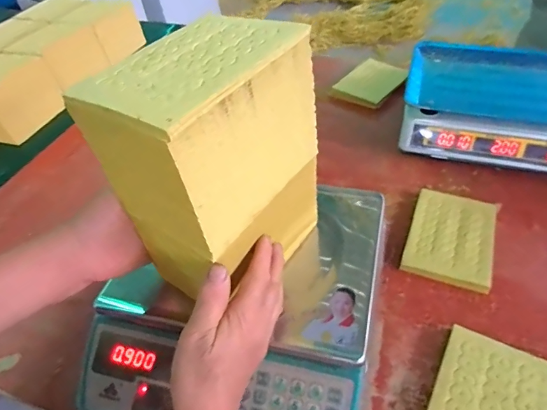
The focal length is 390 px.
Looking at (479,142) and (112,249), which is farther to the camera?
(479,142)

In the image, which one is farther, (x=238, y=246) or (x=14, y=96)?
(x=14, y=96)

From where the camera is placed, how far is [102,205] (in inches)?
14.99

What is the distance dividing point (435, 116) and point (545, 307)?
33.1cm

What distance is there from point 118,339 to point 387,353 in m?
0.311

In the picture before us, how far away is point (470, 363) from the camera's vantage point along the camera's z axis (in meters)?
0.429

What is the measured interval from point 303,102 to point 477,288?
0.349 m

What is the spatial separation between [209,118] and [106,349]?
0.313 metres

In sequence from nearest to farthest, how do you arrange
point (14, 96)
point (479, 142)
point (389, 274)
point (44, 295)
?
point (44, 295)
point (389, 274)
point (479, 142)
point (14, 96)

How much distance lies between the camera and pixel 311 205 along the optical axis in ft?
1.445

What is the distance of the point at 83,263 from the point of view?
1.229ft

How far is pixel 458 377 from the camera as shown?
0.421m

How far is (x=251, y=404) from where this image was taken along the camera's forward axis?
0.388m

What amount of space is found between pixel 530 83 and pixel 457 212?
28.7 centimetres

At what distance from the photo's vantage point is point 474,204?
0.588 metres

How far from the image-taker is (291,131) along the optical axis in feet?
1.153

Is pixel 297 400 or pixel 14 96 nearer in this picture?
pixel 297 400

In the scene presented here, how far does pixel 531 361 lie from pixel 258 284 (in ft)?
1.082

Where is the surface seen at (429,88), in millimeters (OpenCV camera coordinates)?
(272, -204, 667)

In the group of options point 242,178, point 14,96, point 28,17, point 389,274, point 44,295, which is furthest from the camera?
point 28,17

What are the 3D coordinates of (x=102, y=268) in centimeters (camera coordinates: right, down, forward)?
(-16.4, 6.1, 38.6)

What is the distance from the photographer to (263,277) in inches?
13.57

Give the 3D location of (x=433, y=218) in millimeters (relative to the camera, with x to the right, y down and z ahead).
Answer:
(244, 20, 581)
